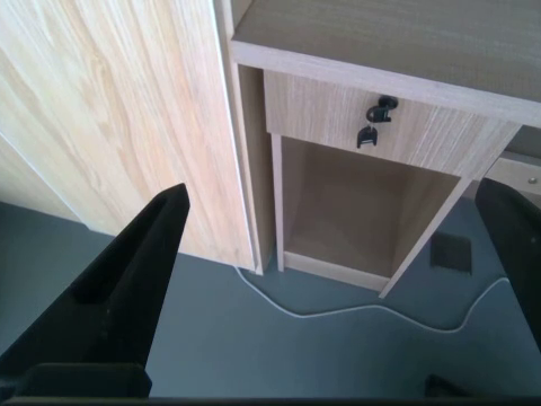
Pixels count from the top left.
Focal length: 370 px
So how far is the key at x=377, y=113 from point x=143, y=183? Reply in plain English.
That's roughly 44.9 cm.
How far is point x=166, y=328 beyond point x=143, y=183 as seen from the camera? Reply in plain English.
It's 28.0 cm farther away.
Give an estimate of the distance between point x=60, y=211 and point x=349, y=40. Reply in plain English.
90.6 cm or so.
